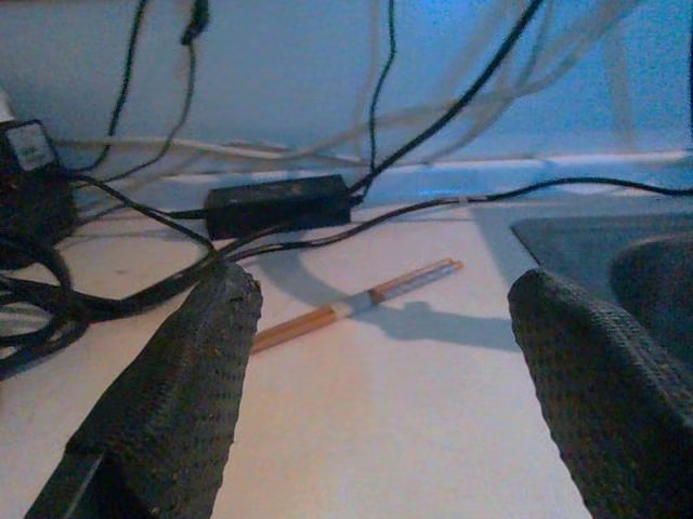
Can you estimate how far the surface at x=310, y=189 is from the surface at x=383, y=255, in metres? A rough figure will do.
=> 0.10 m
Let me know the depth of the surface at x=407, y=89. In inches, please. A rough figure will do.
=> 15 in
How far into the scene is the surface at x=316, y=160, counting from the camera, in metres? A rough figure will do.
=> 0.42 m
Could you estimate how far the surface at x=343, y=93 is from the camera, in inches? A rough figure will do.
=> 15 in
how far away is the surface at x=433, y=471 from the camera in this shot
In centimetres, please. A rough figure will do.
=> 19 cm
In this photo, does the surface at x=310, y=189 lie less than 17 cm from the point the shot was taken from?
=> No
